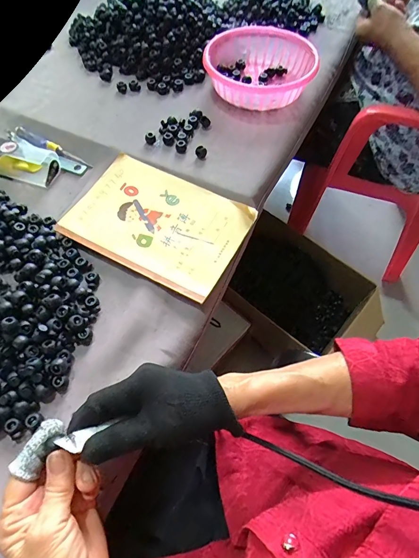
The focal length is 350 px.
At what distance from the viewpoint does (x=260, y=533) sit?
0.844 ft

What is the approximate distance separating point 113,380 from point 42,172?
0.316 meters

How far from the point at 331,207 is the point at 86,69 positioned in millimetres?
605

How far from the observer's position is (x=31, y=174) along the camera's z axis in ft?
1.582

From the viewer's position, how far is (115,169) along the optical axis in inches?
18.34

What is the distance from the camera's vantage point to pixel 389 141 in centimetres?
65.2

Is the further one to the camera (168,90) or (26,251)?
(168,90)

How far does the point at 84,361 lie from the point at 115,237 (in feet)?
0.496

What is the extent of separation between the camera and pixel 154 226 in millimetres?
426

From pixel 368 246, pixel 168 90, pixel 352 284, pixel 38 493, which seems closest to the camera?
pixel 38 493

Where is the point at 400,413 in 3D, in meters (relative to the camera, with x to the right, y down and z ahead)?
(0.171, 0.120, 0.308)

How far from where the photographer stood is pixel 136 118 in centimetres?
52.0

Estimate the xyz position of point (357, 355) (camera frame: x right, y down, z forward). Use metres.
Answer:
(0.138, 0.071, 0.322)

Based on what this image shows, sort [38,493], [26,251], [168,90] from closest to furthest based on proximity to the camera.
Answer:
[38,493]
[26,251]
[168,90]

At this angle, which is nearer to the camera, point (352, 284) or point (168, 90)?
point (168, 90)

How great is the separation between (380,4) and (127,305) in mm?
655

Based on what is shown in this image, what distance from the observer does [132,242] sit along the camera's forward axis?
41.4cm

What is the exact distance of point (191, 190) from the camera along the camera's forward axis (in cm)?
45.2

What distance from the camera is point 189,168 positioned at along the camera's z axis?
18.37 inches

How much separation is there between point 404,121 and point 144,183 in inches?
18.08

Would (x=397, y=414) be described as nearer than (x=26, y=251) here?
Yes

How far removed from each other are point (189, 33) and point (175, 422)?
1.977 ft

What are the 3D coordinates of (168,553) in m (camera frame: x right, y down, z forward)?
(-0.042, 0.277, 0.348)
